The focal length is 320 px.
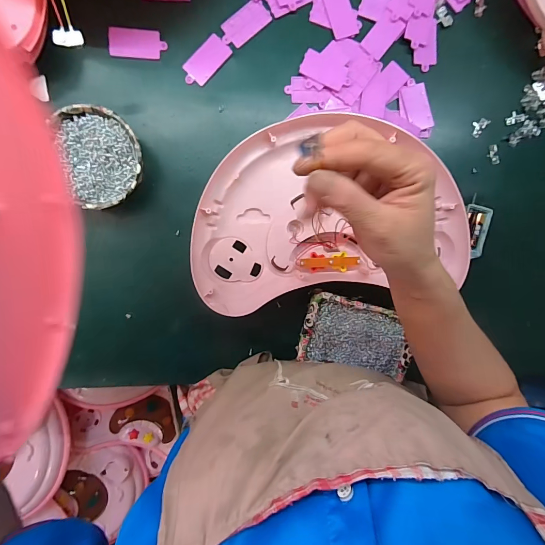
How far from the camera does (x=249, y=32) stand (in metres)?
0.417

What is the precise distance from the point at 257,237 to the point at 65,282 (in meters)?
0.205

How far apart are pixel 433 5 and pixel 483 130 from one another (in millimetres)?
180

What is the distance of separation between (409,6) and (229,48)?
0.806ft

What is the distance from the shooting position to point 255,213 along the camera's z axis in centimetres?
40.3

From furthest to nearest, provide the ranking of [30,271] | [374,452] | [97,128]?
[97,128] > [30,271] > [374,452]

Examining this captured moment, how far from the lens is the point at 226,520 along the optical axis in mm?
198

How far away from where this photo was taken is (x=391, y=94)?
0.429m

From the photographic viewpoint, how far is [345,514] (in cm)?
19.5

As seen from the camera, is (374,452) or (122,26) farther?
(122,26)

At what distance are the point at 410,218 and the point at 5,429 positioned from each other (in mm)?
316

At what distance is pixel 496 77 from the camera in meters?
0.446

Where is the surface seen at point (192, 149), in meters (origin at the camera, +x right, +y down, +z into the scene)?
(-0.105, -0.165, 0.435)

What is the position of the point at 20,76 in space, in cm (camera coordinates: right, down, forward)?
(-19.3, -15.1, 25.7)

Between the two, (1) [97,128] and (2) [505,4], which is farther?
(2) [505,4]

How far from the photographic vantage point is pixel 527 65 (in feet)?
1.477

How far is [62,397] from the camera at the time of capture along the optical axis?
745 millimetres

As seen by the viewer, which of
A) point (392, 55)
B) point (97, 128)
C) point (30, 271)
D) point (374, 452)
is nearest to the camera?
point (374, 452)

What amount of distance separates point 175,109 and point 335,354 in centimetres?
38.5

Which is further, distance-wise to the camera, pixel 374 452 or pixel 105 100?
pixel 105 100

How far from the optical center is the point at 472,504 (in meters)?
0.192

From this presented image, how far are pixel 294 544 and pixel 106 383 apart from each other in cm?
36.3

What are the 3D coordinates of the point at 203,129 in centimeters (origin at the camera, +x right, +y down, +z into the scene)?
(-9.0, -18.9, 43.0)
